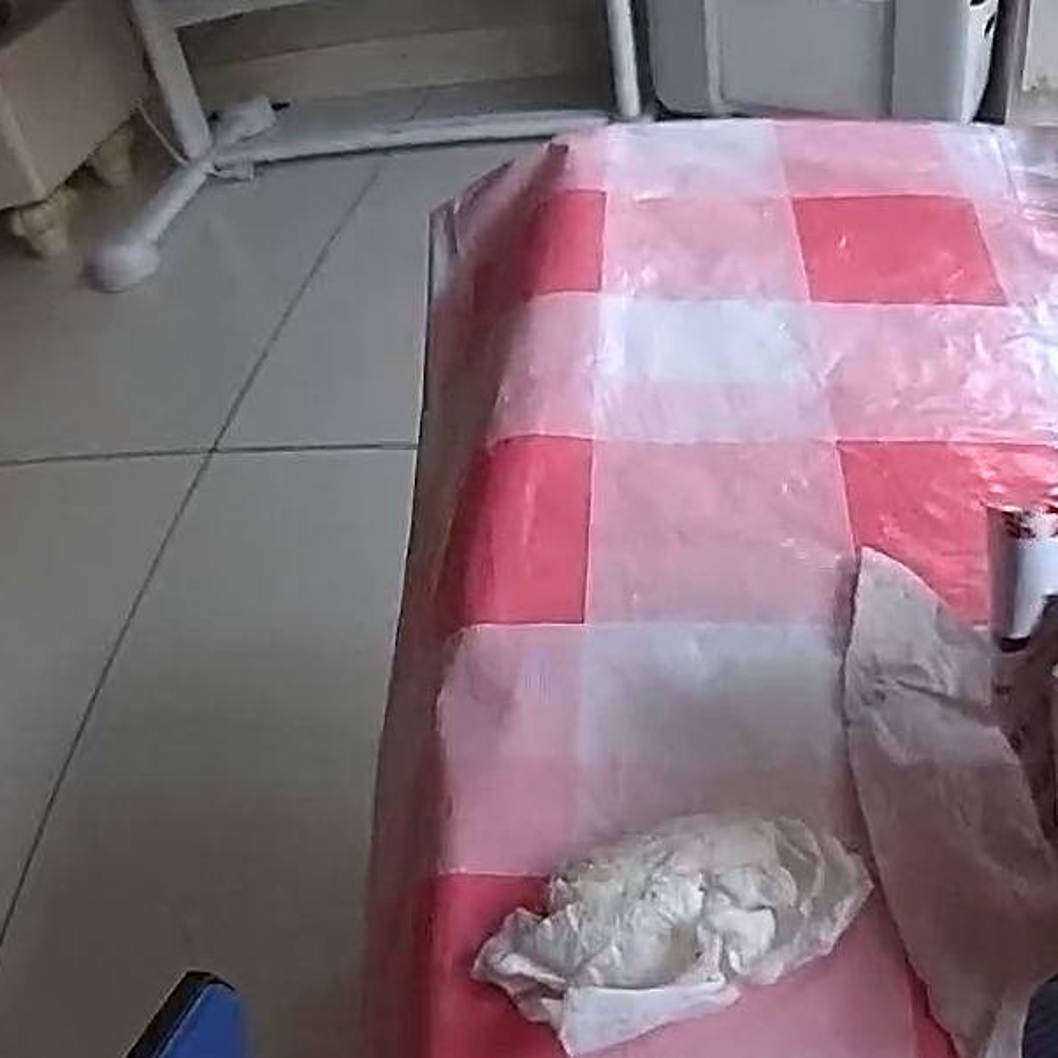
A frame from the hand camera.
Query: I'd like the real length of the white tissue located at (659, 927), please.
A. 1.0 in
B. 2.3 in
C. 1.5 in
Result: B.
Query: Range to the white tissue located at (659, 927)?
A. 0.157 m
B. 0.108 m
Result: A.
